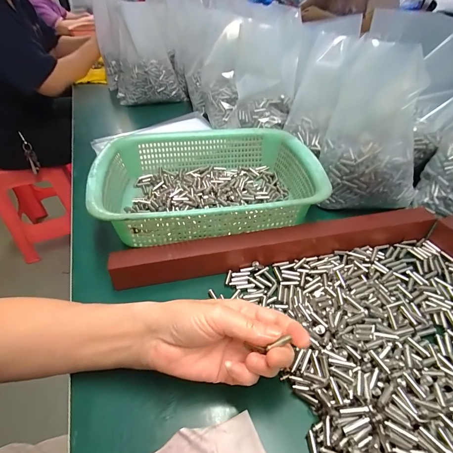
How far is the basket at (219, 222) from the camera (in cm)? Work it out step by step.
Edge pixels: (85, 200), (325, 170)
Real span ≈ 35.2 cm
Apparent span = √((325 − 85)² + (200 − 170)²) = 242 px
Focal length ≈ 290 px
Depth = focal length × real span ÷ apparent span = 290 × 35.2 ÷ 242 = 42.2 cm
